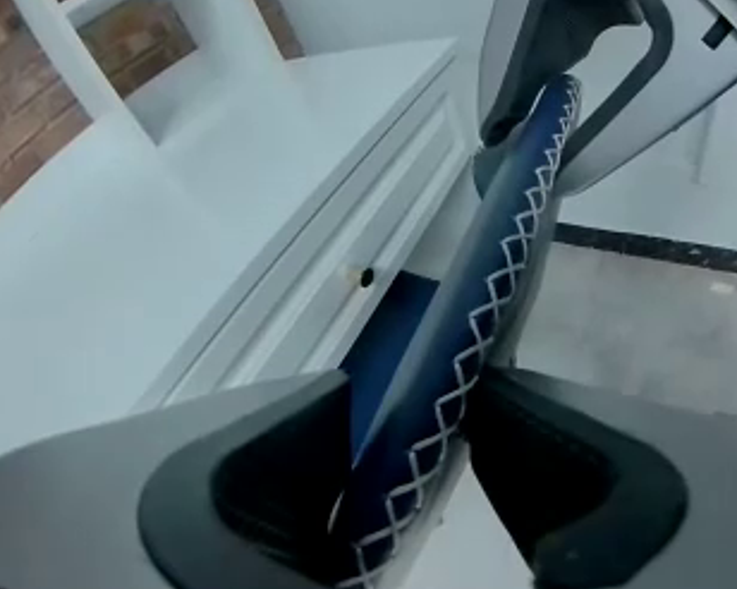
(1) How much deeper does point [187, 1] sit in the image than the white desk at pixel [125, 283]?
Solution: 20.8 cm.
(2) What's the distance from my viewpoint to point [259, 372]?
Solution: 29.7 cm.
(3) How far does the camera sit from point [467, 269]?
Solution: 11.7 cm.
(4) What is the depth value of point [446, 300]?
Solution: 11.7 cm.
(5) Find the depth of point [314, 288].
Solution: 32.0 cm.
